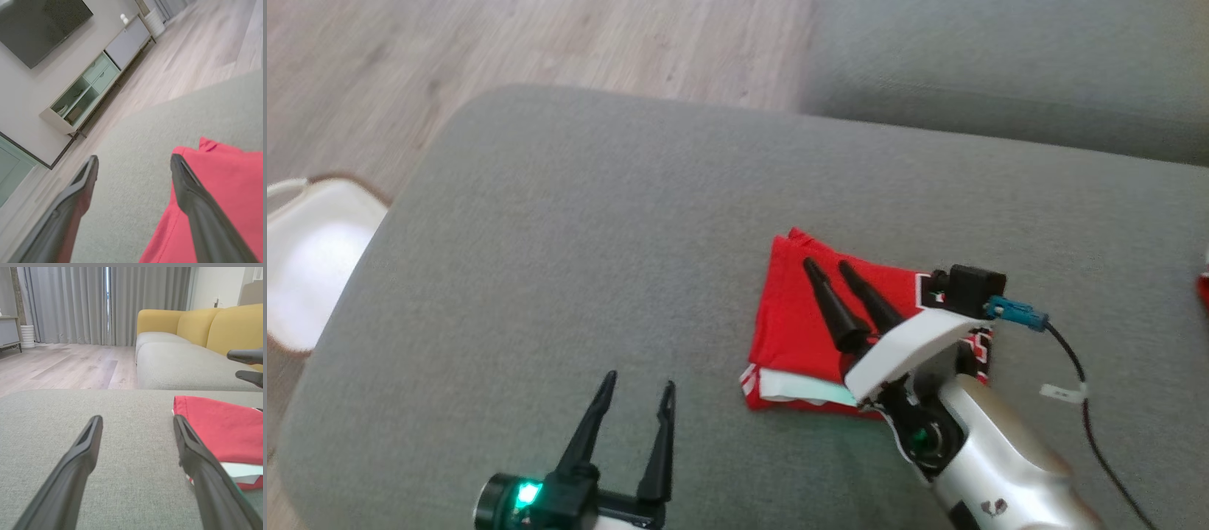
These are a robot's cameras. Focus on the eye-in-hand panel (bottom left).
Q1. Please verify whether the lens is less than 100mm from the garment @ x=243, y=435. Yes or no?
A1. no

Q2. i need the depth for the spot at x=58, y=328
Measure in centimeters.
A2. I'd say 360.2cm.

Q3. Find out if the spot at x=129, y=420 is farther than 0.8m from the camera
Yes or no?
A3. no

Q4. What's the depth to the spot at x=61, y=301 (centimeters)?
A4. Close to 341.4cm.

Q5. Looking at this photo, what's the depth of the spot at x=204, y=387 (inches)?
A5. The spot at x=204, y=387 sits about 25.4in away.

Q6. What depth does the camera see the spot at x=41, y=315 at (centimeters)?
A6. Somewhere near 350.8cm.

